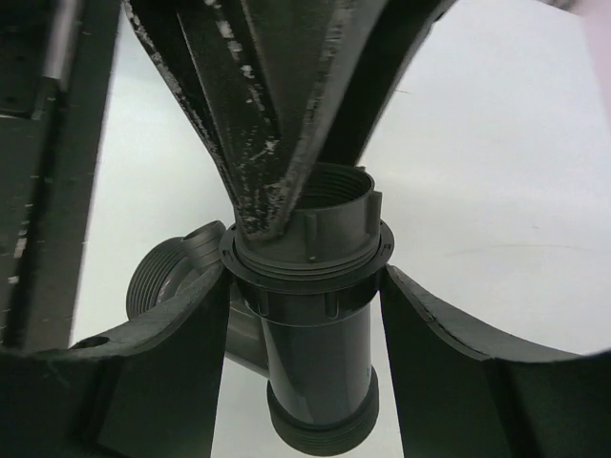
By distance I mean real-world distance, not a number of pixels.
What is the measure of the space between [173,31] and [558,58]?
69.2 centimetres

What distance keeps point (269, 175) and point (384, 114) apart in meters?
0.36

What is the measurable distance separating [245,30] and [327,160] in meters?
0.07

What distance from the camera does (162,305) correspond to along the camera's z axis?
0.10 metres

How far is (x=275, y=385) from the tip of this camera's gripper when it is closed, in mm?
62

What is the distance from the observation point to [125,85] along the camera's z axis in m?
0.35

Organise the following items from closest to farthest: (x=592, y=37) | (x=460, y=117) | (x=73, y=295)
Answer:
1. (x=73, y=295)
2. (x=460, y=117)
3. (x=592, y=37)

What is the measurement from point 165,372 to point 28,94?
0.34 meters

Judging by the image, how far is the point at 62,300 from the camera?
287mm

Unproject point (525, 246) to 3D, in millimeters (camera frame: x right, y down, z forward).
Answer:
(270, 25, 453)

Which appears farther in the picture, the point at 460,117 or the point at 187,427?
the point at 460,117

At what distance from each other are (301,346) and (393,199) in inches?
11.37

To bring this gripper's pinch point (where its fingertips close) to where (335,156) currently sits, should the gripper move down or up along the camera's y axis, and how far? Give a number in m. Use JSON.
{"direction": "up", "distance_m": 0.046}

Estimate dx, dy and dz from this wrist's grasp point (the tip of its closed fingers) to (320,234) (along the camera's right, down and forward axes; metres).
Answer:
(0.006, -0.014, -0.027)

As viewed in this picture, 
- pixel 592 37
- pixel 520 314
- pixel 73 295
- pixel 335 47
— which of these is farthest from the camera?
pixel 592 37

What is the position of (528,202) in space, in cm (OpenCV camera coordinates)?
(28.7, -3.0, 47.5)

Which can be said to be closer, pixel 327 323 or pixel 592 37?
pixel 327 323

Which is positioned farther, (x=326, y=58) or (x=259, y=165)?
(x=259, y=165)

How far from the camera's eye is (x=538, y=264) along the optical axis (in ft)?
1.49

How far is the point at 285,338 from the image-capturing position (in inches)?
5.78

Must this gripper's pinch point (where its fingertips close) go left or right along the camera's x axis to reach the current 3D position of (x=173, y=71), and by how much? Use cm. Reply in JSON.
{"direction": "left", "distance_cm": 3.8}

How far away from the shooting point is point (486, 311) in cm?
40.9

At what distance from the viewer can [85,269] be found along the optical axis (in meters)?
0.29

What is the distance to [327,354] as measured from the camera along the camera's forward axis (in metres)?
0.15

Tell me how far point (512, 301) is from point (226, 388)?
0.33 m

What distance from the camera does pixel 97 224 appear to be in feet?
1.00

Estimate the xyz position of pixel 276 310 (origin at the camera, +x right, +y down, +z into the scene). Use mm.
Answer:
(-10, 29, 130)
